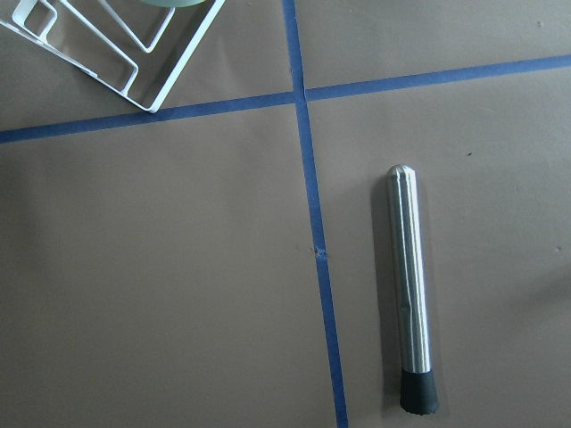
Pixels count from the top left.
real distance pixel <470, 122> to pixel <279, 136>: 6.3 inches
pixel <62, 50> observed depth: 13.3 inches
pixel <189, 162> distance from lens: 13.7 inches
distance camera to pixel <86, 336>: 14.1 inches
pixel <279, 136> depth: 13.7 inches
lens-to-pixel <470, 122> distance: 13.7 inches
